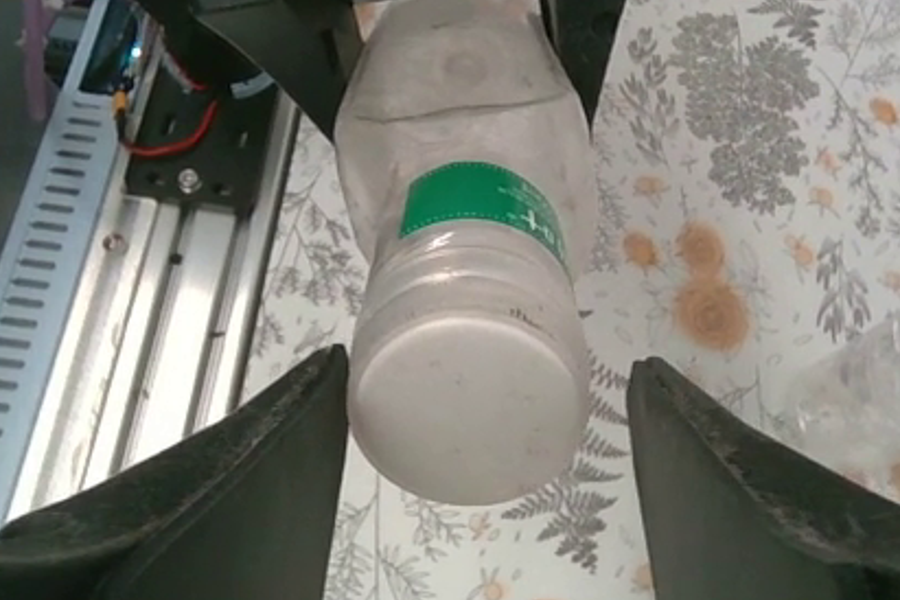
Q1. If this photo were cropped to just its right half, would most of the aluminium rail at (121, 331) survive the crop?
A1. no

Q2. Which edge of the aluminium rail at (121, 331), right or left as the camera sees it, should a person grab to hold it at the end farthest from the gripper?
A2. left

